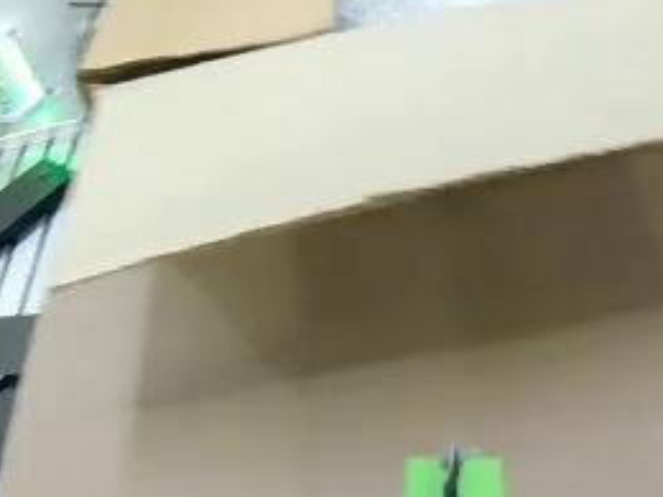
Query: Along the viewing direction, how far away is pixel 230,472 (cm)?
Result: around 34.9cm
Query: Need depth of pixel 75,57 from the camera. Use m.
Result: around 0.936m
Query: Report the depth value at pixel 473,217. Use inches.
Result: around 17.0in
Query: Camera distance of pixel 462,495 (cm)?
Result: around 13.1cm
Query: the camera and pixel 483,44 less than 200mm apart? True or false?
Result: false
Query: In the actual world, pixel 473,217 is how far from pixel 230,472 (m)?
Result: around 0.170m
